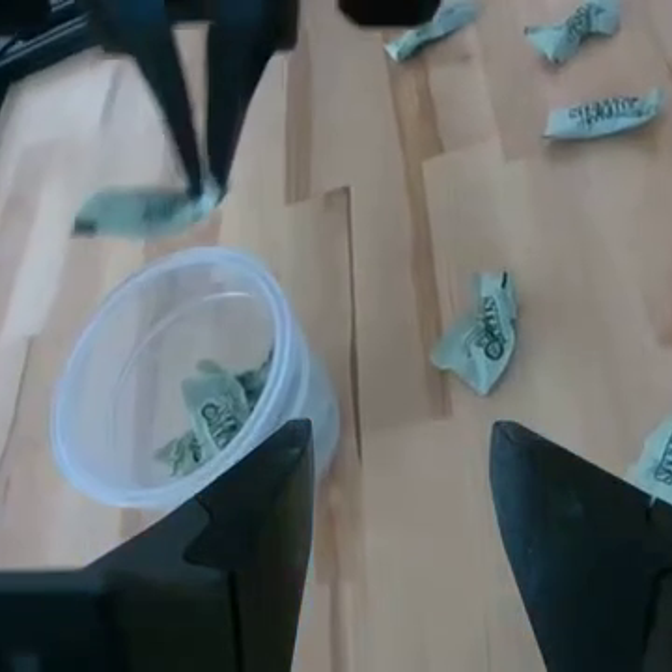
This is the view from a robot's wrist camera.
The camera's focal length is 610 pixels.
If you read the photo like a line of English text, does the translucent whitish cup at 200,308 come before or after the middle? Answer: before
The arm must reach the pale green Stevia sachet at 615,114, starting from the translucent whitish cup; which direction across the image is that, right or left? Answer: right
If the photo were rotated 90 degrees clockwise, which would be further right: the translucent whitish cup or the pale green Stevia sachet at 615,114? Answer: the pale green Stevia sachet
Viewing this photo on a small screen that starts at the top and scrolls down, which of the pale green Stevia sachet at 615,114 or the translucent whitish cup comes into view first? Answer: the pale green Stevia sachet
